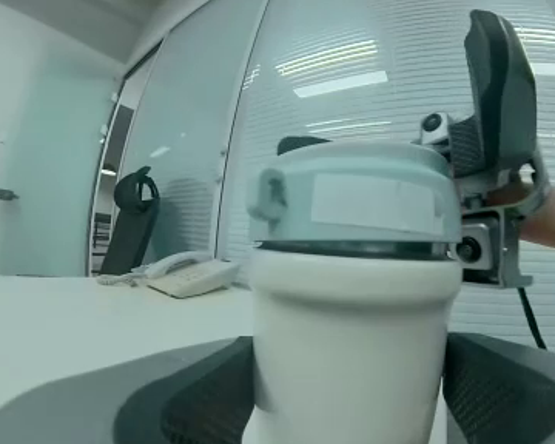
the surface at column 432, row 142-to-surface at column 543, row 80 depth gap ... 5.1 inches
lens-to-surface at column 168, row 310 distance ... 17.3 inches
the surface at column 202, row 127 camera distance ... 37.5 inches
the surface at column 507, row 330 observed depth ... 11.4 inches
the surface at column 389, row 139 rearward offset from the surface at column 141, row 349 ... 8.5 inches
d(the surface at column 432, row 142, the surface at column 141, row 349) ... 15.6 inches
